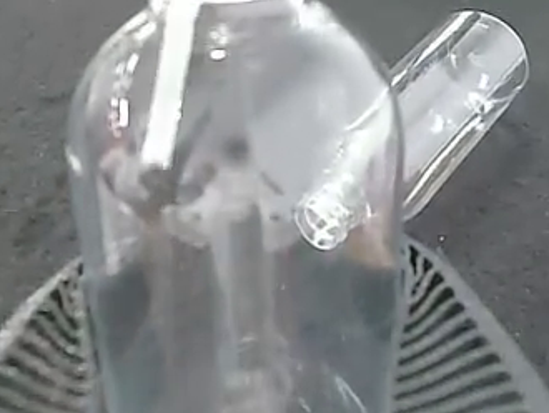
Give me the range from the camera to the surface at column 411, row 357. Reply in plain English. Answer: The surface at column 411, row 357 sits 13.2 centimeters from the camera.
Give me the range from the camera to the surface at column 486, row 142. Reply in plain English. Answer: The surface at column 486, row 142 sits 28.2 centimeters from the camera.
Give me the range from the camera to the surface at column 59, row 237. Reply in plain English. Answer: The surface at column 59, row 237 sits 26.0 centimeters from the camera.
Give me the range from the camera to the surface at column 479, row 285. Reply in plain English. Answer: The surface at column 479, row 285 sits 24.7 centimeters from the camera.
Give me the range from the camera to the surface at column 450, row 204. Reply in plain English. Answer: The surface at column 450, row 204 sits 26.6 centimeters from the camera.
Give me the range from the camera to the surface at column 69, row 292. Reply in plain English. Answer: The surface at column 69, row 292 sits 14.1 centimeters from the camera.
